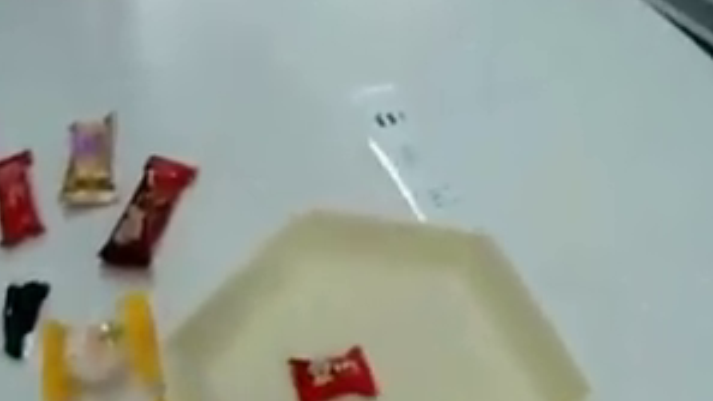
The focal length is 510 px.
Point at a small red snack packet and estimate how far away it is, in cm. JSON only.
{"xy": [325, 378], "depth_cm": 25.1}
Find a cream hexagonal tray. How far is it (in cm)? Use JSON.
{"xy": [469, 361], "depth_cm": 26.8}
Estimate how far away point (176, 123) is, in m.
0.383
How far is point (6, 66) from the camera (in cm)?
42.5
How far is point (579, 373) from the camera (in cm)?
23.7
